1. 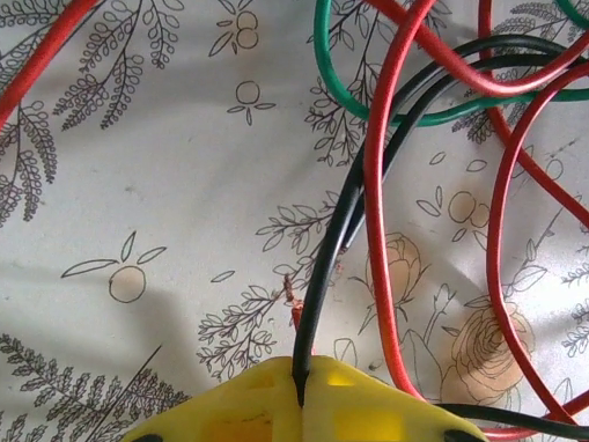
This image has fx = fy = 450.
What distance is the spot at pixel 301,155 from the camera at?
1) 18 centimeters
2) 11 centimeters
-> 2)
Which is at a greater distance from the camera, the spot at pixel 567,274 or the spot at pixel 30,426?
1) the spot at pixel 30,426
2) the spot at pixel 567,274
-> 2)
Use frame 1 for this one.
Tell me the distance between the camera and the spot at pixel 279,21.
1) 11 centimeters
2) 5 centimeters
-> 1)
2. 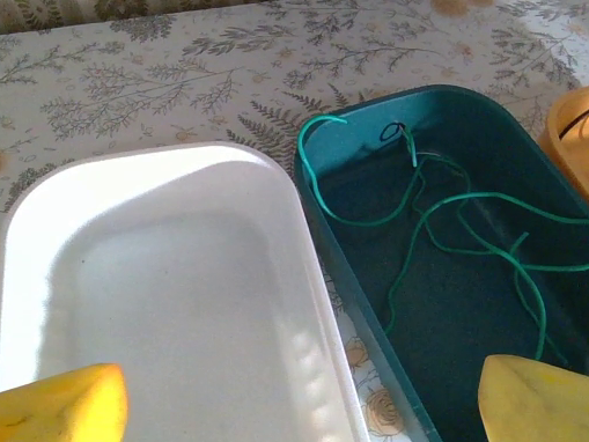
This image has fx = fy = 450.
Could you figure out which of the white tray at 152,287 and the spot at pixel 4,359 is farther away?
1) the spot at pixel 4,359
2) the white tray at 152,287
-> 2)
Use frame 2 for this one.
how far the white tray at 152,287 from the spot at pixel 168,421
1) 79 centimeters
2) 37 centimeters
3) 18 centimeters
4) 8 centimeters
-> 4)
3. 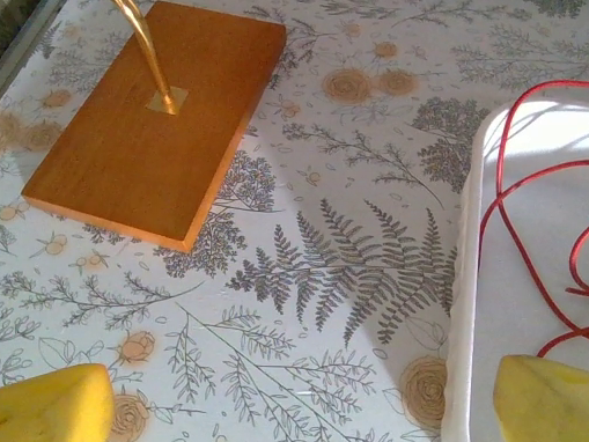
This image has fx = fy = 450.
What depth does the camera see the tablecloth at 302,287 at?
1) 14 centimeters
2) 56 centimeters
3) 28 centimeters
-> 3)
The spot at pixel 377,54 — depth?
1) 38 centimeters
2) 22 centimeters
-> 1)
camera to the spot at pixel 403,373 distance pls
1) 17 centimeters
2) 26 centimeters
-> 2)
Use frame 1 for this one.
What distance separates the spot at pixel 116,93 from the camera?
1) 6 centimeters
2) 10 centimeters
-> 2)
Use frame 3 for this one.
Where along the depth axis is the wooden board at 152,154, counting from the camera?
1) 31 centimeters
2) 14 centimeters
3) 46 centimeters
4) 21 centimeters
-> 1)
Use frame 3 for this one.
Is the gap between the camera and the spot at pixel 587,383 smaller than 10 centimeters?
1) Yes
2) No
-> 1)
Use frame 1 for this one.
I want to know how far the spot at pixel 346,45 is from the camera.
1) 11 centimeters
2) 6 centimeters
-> 1)
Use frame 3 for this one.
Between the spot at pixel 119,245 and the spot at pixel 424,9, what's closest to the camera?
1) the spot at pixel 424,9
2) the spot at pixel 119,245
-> 2)
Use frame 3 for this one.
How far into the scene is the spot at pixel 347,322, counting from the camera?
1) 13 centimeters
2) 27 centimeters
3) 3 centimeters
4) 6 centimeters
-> 2)
